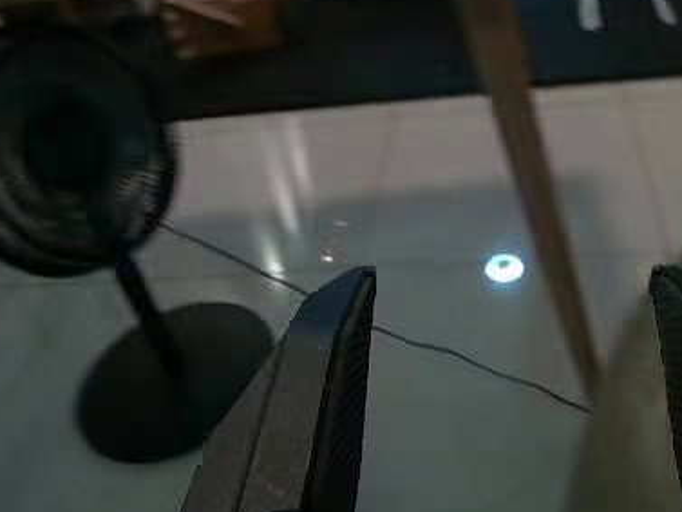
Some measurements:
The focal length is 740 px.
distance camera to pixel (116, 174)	101.1 cm
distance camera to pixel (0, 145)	98.8 cm
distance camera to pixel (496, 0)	71.4 cm
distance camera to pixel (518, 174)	84.0 cm
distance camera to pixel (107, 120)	97.3 cm
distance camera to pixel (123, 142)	98.5 cm
